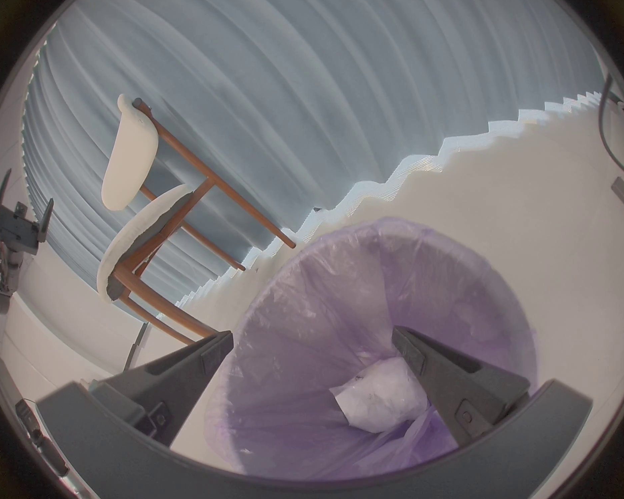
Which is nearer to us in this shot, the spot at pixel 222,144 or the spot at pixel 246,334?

the spot at pixel 246,334

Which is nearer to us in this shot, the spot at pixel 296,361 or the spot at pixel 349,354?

the spot at pixel 296,361

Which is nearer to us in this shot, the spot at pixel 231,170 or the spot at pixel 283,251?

the spot at pixel 231,170

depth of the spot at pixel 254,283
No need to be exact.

0.72 m

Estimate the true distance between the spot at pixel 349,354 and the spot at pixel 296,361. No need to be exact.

0.07 m

